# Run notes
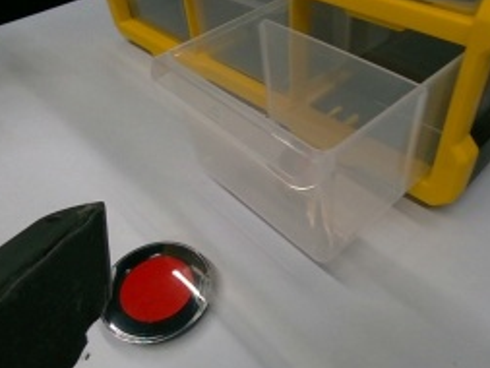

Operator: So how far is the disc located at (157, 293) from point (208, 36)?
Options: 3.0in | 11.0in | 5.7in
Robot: 5.7in
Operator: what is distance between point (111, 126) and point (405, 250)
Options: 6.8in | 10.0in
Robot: 10.0in
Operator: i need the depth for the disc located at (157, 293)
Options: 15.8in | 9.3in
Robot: 9.3in
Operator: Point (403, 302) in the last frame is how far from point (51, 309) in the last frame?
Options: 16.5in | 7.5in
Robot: 7.5in
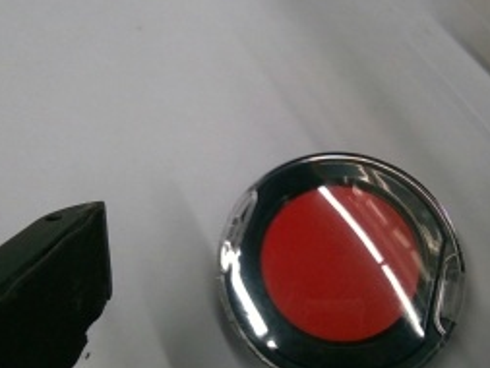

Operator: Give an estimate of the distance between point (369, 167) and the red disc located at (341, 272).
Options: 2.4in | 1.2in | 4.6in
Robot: 1.2in
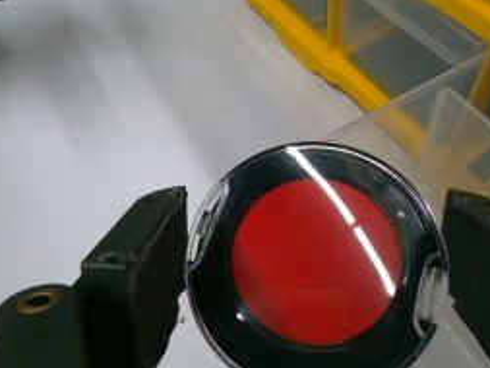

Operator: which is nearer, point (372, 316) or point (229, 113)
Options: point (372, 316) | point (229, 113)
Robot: point (372, 316)
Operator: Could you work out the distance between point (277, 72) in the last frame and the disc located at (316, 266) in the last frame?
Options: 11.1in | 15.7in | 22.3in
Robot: 11.1in
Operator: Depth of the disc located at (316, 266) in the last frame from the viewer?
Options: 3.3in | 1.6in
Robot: 3.3in
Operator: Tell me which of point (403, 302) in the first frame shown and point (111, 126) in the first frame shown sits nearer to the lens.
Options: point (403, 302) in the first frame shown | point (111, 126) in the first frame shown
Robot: point (403, 302) in the first frame shown
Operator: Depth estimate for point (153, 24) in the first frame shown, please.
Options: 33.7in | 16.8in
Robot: 16.8in
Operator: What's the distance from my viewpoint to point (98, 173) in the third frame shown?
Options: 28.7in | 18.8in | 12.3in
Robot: 12.3in
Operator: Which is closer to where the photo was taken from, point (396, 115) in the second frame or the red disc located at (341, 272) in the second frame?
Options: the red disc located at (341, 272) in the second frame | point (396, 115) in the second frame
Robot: the red disc located at (341, 272) in the second frame
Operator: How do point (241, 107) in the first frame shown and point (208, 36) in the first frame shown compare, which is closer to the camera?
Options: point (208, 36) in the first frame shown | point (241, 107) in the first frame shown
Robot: point (241, 107) in the first frame shown
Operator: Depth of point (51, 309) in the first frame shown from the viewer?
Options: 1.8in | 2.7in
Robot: 2.7in
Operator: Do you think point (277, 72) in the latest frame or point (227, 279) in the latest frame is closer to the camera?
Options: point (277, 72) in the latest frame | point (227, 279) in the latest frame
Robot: point (227, 279) in the latest frame
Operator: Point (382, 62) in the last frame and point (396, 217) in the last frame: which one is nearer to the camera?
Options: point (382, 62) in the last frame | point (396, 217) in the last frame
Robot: point (396, 217) in the last frame
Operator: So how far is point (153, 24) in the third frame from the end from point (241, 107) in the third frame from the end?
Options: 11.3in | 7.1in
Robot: 11.3in
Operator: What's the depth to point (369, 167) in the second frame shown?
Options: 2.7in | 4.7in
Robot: 4.7in
